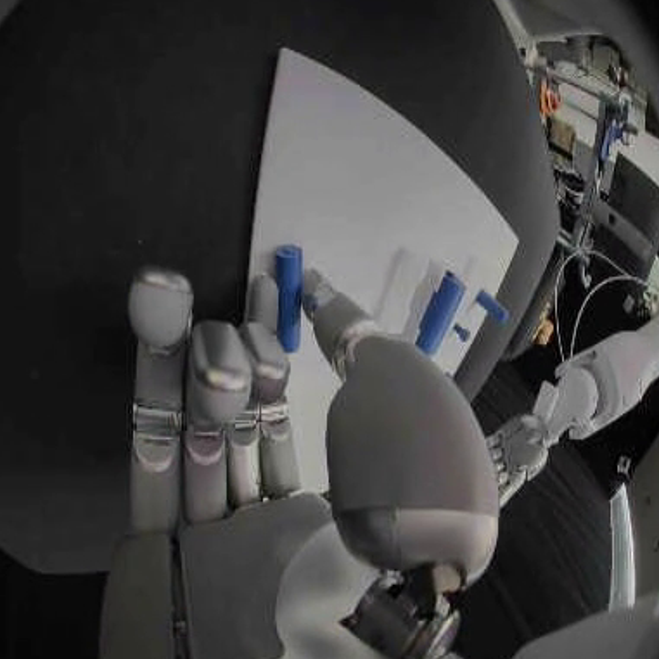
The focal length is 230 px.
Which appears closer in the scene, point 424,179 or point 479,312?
point 424,179

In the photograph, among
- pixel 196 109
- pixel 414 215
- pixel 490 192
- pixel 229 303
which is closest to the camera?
pixel 196 109

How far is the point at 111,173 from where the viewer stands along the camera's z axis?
63mm

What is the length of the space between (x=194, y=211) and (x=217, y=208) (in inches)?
0.42

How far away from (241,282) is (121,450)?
138 mm

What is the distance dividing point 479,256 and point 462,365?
23.2cm

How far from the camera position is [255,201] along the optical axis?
10.3 centimetres

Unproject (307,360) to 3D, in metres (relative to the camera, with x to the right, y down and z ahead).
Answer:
(-0.016, 0.018, 0.169)

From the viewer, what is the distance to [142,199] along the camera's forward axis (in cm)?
7.6

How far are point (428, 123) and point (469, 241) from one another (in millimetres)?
114

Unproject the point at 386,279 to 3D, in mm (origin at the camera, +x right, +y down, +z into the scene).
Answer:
(43, -30, 173)

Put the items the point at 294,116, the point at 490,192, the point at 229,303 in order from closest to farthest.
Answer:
the point at 294,116, the point at 229,303, the point at 490,192

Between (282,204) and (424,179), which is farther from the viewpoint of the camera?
(424,179)

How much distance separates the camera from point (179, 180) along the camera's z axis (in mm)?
81

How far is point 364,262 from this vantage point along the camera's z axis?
154mm

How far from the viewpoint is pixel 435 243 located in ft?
0.603

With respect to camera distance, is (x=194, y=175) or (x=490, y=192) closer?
(x=194, y=175)

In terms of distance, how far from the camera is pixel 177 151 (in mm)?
76

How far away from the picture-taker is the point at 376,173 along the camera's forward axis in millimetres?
128

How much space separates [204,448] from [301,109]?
4.96 inches

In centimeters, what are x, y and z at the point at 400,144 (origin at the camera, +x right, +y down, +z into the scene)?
(4.5, -9.1, 12.7)

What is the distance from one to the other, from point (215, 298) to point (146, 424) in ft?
0.216

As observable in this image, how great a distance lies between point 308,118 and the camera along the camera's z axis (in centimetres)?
9.6
